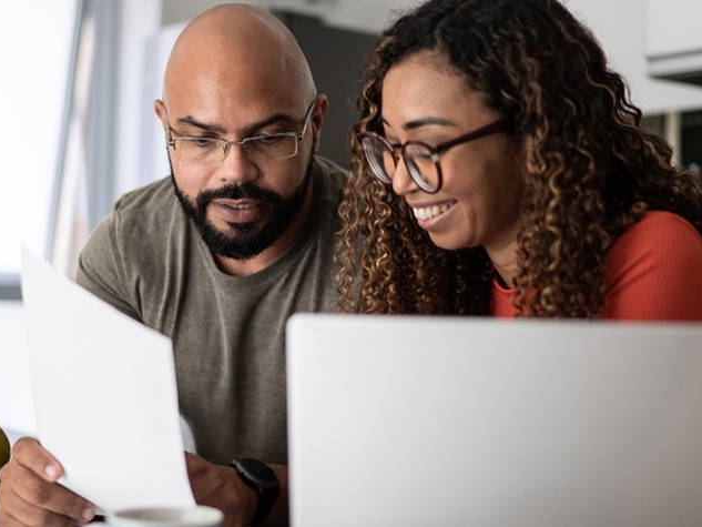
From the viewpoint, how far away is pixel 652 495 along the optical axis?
620mm

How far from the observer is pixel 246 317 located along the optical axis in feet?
5.19

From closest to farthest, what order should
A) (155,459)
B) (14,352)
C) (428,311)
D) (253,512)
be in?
(155,459) → (253,512) → (428,311) → (14,352)

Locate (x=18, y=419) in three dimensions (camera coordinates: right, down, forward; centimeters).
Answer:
(-106, 50, 304)

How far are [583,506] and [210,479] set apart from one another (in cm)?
50

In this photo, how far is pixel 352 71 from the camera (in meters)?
3.25

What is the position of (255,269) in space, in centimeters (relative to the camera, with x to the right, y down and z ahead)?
(-16, 1, 159)

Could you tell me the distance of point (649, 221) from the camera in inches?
42.0

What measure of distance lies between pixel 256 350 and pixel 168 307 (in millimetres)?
172

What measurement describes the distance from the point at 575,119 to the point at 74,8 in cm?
339

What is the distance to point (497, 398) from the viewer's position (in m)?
0.60

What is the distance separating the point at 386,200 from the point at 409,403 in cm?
70

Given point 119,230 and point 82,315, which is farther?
point 119,230

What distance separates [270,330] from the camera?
1.57 metres

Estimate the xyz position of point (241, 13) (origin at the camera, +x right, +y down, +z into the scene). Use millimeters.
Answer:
(-182, -413, 1595)

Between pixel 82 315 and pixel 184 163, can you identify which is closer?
pixel 82 315

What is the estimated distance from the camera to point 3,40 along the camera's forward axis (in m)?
3.82

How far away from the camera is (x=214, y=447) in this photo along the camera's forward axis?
1638 millimetres

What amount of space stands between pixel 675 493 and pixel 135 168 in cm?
354

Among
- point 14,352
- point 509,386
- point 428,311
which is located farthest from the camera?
point 14,352

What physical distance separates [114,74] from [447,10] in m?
3.15

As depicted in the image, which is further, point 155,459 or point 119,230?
point 119,230

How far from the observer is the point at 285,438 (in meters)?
1.60
